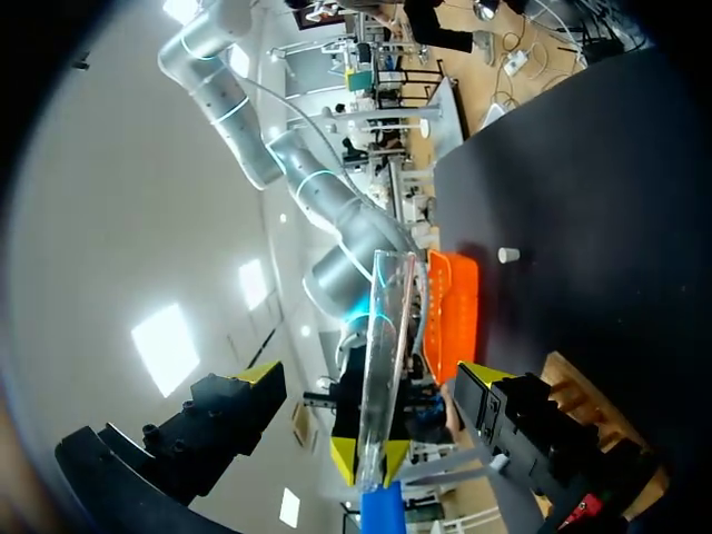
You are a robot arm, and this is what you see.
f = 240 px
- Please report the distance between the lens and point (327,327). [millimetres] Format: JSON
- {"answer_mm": 5815}
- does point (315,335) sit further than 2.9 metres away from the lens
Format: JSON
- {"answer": true}
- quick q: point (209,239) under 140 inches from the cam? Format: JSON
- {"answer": true}
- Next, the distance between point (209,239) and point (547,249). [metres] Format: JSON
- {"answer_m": 2.729}
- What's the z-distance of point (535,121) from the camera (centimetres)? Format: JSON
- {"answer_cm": 17.5}
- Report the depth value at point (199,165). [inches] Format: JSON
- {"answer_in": 73.4}
